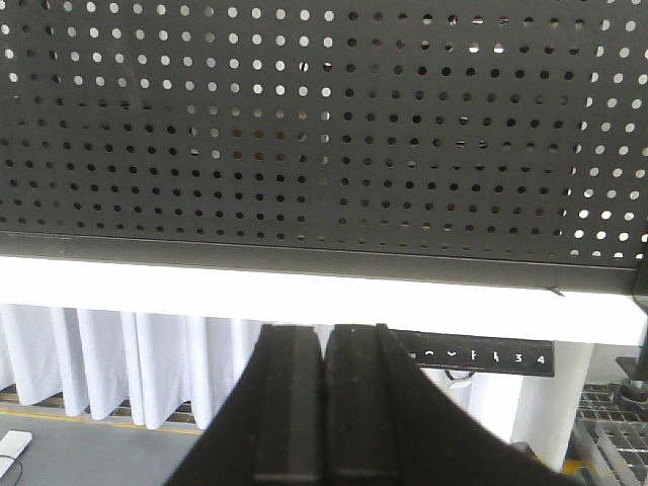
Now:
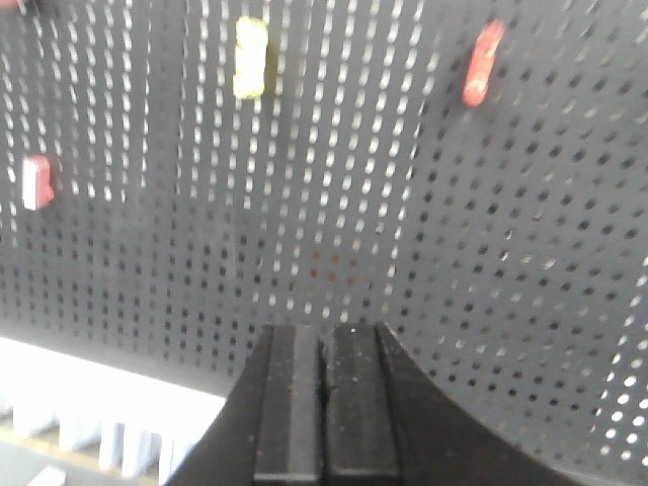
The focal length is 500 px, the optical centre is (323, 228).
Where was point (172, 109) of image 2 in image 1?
out of view
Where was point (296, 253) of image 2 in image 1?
[210, 68]
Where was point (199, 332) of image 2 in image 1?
[115, 191]
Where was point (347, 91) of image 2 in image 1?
out of view
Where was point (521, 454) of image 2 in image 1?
on the gripper
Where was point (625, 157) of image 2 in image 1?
out of view
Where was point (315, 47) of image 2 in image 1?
out of view
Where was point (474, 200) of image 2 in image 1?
out of view
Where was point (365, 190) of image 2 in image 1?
out of view
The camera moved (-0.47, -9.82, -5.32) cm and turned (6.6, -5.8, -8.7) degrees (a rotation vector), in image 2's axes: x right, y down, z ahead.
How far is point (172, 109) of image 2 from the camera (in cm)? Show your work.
Same point in image 1: out of view, so can't triangulate
Depth ≈ 40.2 cm
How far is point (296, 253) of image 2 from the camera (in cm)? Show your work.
Same point in image 1: (210, 68)
Lens distortion: small
Corrected for the turn = (210, 68) rotated by (-6.6, 5.8, 8.7) degrees = (285, 121)
Parallax in y = 121 − 253 = -132 px
Pixels from centre = 121 − 228 = -107 px
Depth = (focal length × move down − pixels from centre × move ahead) / parallax = (500 × (-9.82) − (-107) × (-5.32)) / (-132) = (-4910 − 569.24) / (-132) = -5479.24 / (-132) = 41.5 cm
